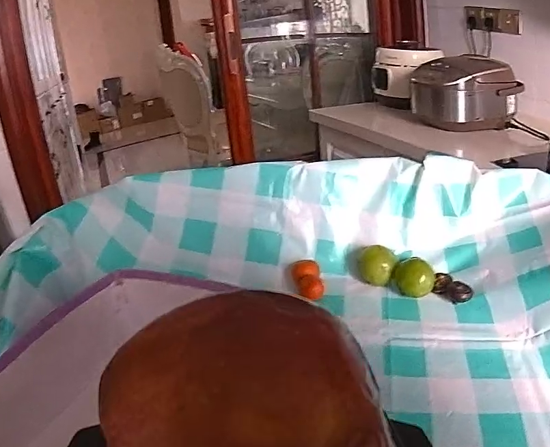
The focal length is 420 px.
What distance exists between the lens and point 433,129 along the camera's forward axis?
3.866 ft

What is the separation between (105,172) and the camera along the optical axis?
388.4cm

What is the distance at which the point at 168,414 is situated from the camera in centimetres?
7.2

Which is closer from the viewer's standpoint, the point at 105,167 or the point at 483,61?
the point at 483,61

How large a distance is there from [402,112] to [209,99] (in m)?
1.315

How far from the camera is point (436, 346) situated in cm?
51.6

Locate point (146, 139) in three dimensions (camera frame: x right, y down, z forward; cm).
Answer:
(-153.6, -105.7, 490.4)

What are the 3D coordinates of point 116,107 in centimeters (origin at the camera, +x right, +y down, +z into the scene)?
(-218.2, -168.5, 549.4)

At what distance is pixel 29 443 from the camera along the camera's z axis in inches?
15.25

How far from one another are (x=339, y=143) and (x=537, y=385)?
3.587ft

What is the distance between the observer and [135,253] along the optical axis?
2.074ft

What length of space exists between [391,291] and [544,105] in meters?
1.052

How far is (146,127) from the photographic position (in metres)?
5.199

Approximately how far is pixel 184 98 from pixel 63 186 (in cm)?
93.0

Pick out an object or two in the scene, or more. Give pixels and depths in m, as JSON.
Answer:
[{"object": "big brown-red fruit", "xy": [246, 443], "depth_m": 0.067}]

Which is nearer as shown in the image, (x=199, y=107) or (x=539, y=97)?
(x=539, y=97)

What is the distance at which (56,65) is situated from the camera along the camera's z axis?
2.996 meters

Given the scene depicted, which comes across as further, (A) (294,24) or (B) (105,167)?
(B) (105,167)
